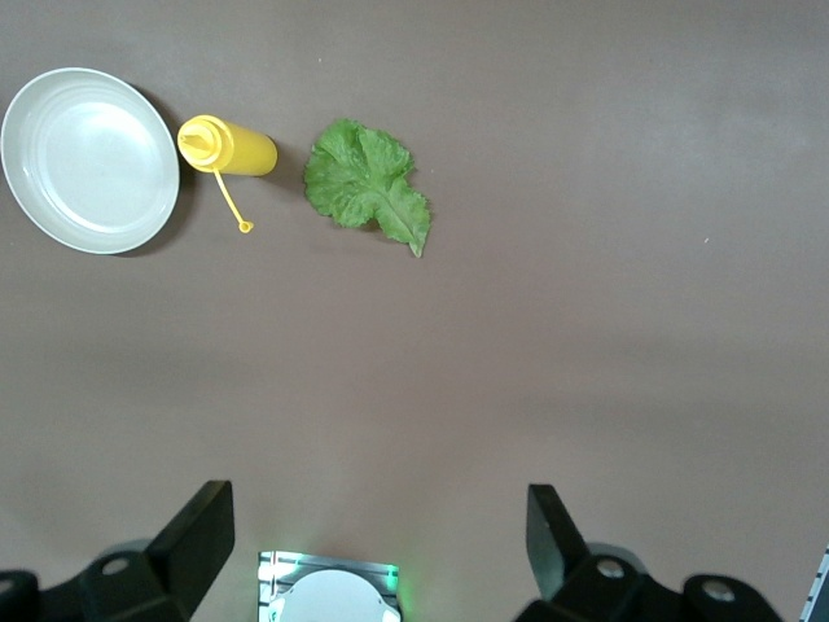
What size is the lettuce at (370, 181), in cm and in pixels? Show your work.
True size ≈ 13.9 cm
Endpoints: (310, 157), (425, 204)
Size in pixels = √((425 − 310)² + (204 − 157)²) = 124 px
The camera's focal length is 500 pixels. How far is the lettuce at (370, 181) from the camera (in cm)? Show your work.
Depth = focal length × true size / size in pixels = 500 × 13.9 / 124 = 56.0 cm
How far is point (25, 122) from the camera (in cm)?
55.0
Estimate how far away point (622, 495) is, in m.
0.664
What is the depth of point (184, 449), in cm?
66.6
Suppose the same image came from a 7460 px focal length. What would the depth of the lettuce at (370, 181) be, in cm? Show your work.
Depth = focal length × true size / size in pixels = 7460 × 13.9 / 124 = 836.2 cm
